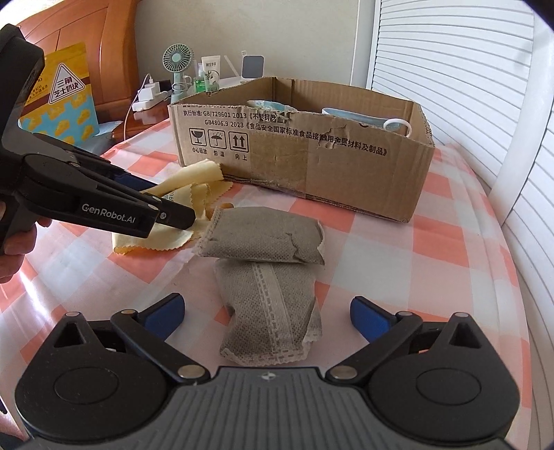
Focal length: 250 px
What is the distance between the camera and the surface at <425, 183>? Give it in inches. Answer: 10.5
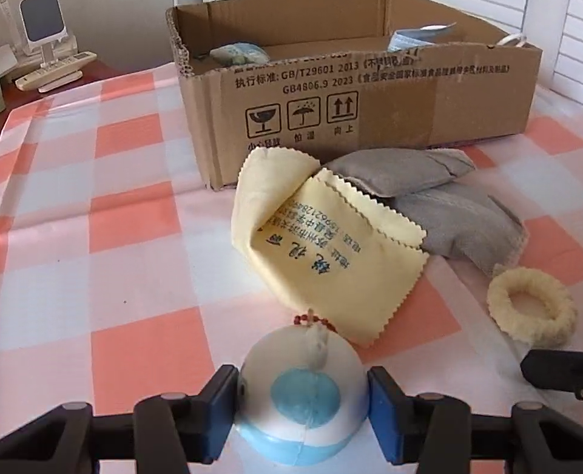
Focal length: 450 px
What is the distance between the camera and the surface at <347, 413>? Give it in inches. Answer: 4.9
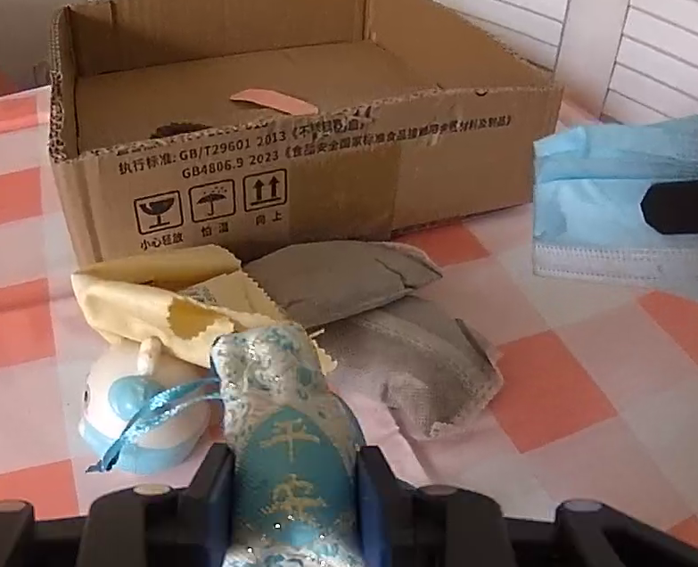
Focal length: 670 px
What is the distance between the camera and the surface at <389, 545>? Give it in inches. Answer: 3.8
